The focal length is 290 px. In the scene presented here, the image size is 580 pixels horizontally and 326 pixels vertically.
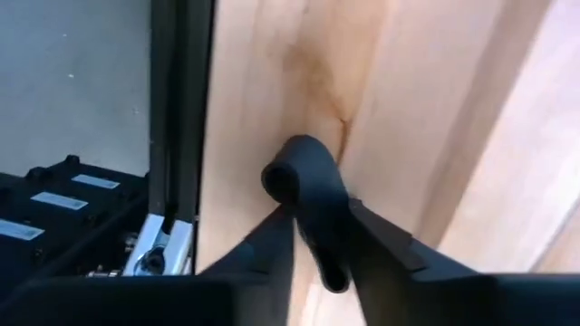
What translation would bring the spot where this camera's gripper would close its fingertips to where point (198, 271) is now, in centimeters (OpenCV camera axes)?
(-5.2, 2.8, 1.7)

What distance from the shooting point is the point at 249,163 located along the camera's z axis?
0.104 m

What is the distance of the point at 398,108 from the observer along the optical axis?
0.301 feet

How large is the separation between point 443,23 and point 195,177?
0.307 ft

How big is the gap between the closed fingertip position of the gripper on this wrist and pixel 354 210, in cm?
1.8

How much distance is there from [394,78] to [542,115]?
46 mm

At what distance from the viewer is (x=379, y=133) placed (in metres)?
0.095

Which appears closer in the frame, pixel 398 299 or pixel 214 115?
pixel 398 299

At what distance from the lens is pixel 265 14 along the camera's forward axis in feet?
0.282

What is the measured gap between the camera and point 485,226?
103 millimetres

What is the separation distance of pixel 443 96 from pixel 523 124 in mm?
26

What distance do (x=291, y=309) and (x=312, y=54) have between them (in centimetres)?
10.4

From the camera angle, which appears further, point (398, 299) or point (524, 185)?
point (524, 185)

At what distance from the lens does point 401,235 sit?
75 mm

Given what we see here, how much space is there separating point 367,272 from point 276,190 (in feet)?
0.116

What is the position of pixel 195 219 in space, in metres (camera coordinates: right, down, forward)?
(-0.039, 0.022, 0.115)

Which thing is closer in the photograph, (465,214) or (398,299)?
(398,299)

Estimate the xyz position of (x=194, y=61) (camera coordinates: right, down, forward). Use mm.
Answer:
(-32, -32, 92)

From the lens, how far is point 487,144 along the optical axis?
0.093 m

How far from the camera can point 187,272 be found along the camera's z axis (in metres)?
0.120

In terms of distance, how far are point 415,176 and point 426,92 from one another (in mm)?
28

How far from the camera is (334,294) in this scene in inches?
4.81

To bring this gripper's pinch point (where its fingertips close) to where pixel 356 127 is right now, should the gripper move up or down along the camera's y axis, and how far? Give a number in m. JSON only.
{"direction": "up", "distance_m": 0.030}

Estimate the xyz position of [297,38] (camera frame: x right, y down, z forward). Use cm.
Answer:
(0.1, -3.7, 8.7)

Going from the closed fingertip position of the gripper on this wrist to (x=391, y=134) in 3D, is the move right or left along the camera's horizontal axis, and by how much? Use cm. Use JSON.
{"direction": "right", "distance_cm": 2.0}
